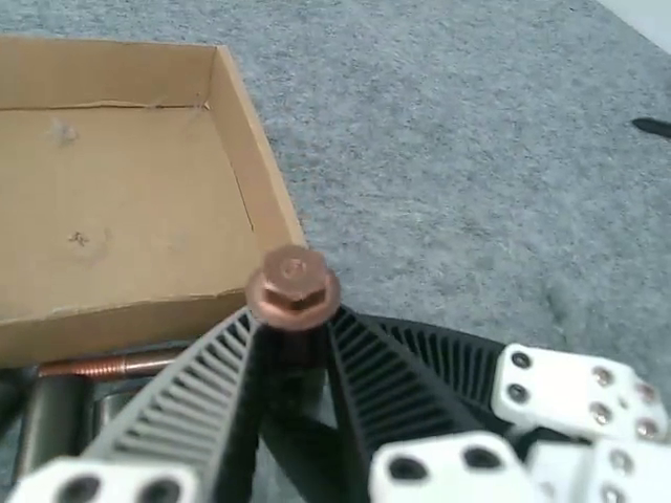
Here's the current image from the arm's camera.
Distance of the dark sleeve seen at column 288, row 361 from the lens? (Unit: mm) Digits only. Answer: 123
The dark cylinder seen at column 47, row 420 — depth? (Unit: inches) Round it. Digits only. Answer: 6
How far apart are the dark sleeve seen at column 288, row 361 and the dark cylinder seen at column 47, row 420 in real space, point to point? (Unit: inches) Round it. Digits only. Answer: 4
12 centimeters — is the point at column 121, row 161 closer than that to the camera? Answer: no
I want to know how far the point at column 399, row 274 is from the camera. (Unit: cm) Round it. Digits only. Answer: 26
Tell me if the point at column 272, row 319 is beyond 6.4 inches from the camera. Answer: no
